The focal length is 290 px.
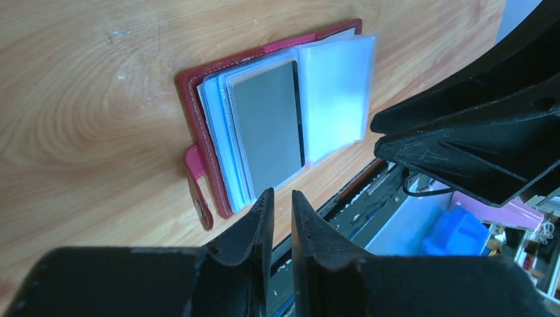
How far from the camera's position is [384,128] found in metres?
0.20

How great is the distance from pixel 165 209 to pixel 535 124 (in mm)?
205

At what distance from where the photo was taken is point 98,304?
0.03 m

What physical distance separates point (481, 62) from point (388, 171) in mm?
245

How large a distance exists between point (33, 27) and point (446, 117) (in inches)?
7.47

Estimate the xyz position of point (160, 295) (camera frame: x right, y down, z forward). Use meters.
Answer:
(-0.013, 0.014, 0.030)

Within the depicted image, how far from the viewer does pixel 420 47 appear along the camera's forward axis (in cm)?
33.3

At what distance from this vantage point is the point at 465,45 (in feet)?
1.46

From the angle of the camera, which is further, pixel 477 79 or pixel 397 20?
pixel 397 20

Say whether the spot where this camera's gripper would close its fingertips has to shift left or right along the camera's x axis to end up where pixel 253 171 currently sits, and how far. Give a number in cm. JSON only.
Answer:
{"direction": "left", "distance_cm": 2.0}

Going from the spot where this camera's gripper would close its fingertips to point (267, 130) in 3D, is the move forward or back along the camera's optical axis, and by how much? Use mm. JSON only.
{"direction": "forward", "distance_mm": 40}

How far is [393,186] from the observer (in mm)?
427

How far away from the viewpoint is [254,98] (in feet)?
0.57

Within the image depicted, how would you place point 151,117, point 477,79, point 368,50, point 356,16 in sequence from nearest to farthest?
point 151,117
point 477,79
point 368,50
point 356,16

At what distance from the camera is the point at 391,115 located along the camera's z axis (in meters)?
0.19

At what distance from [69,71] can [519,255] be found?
5248 millimetres

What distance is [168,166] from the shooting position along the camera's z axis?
6.29 inches

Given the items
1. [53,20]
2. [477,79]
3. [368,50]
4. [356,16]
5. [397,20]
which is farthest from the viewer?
[397,20]

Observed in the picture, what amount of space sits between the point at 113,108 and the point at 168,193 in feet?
0.19

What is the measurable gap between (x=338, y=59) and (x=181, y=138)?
0.12m

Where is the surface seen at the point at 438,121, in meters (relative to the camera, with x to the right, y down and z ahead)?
(0.085, -0.022, 0.157)

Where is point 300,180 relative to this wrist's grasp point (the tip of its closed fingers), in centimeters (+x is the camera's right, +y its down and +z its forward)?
(1.5, 0.0, 10.5)

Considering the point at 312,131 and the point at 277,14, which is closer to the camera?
the point at 277,14

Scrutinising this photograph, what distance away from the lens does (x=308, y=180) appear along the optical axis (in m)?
0.26

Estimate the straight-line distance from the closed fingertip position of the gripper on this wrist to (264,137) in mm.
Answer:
53

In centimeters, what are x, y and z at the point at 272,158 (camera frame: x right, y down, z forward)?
(-0.9, -0.2, 20.2)

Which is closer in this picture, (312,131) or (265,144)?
(265,144)
